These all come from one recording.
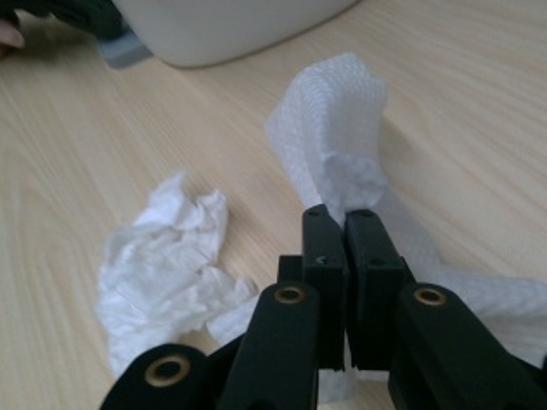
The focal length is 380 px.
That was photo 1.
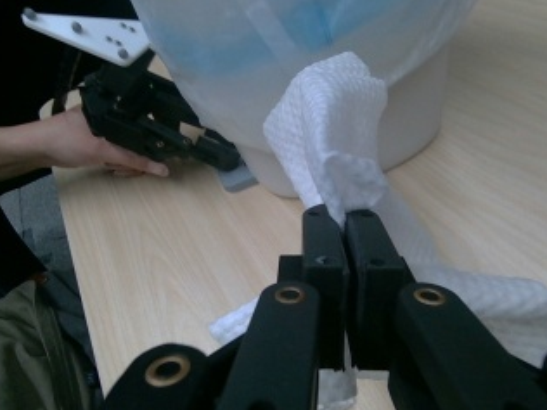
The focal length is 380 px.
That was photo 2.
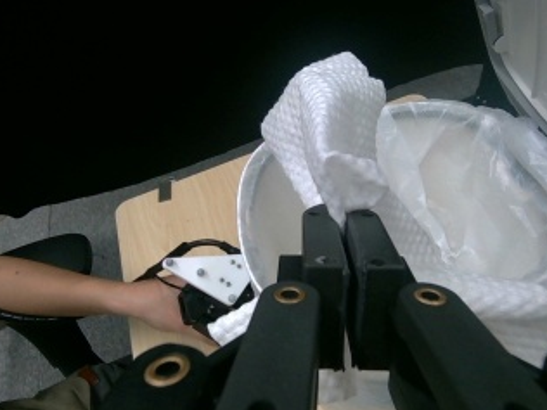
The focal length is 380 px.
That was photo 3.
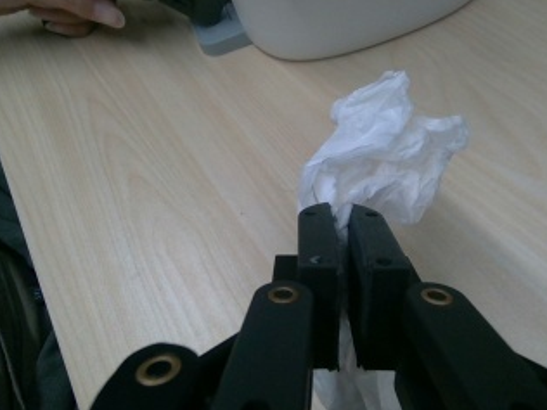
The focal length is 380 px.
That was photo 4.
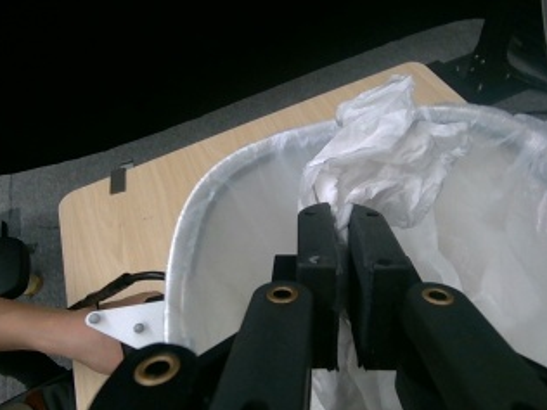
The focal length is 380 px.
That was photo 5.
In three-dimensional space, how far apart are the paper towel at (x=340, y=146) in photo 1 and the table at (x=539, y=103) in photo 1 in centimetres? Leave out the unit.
12.0
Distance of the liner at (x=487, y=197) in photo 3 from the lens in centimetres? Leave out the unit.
27.0
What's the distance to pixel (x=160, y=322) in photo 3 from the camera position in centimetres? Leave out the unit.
41.1
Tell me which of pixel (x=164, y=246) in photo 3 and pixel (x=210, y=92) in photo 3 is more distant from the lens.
pixel (x=210, y=92) in photo 3
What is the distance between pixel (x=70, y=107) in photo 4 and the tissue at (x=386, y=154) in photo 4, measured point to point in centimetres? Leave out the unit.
23.8
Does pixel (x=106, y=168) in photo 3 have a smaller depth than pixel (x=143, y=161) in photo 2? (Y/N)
N
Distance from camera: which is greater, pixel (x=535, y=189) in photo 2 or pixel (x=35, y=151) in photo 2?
pixel (x=35, y=151) in photo 2
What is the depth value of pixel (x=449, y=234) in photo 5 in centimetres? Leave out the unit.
26.1
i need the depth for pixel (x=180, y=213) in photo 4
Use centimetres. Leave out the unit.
20.8
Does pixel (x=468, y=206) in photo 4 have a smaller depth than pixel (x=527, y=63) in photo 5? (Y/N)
Y
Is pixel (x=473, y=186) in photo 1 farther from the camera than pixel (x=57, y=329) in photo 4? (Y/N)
N
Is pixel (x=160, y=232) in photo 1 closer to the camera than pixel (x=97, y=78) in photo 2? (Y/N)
Y
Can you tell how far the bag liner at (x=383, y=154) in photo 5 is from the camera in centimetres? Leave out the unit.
12.1
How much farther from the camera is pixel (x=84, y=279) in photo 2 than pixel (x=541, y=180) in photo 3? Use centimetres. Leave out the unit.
11.9
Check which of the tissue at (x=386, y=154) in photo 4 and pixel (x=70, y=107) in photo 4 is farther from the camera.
pixel (x=70, y=107) in photo 4
